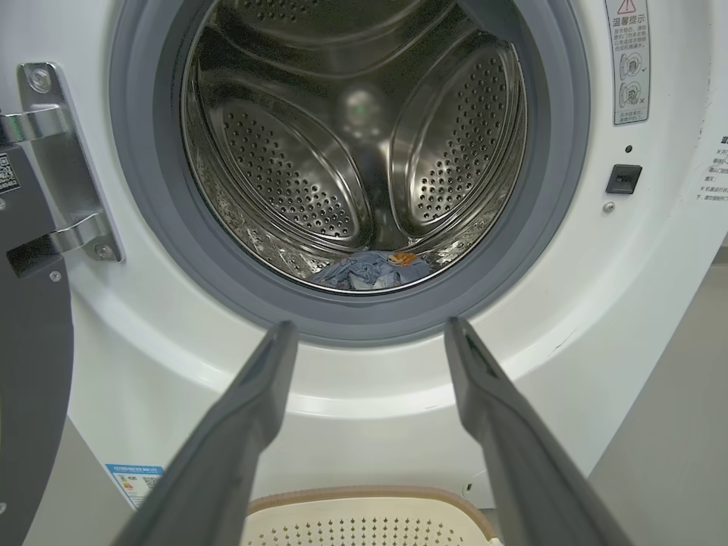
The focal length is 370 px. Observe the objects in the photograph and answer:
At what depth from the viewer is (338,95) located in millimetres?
497

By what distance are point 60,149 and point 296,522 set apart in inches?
15.65

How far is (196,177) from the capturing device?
12.75 inches

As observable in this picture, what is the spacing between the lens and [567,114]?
9.44 inches

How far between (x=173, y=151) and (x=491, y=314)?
0.968ft

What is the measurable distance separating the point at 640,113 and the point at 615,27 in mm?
61

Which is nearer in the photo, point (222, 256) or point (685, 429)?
point (222, 256)

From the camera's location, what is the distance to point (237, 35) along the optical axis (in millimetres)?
439

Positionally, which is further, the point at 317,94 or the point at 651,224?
the point at 317,94

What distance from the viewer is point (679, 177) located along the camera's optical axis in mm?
250

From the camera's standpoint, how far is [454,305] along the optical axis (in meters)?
0.323

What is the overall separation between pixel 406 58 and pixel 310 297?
12.81 inches

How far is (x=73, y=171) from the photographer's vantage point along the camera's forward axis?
251 mm

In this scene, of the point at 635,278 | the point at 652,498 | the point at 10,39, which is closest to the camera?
the point at 10,39

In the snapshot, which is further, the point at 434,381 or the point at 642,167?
the point at 434,381

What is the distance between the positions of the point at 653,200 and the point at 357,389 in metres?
0.305

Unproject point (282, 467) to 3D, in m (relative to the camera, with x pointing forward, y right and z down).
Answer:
(0.414, -0.089, 0.215)

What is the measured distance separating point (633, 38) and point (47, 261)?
1.323ft

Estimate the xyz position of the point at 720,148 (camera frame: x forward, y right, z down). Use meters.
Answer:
(0.234, 0.248, -0.087)

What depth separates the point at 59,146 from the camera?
23.9 cm

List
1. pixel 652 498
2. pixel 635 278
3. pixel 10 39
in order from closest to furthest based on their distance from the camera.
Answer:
1. pixel 10 39
2. pixel 635 278
3. pixel 652 498

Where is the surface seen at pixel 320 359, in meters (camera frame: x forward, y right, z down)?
(0.359, -0.041, 0.084)

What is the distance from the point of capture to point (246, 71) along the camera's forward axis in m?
0.478
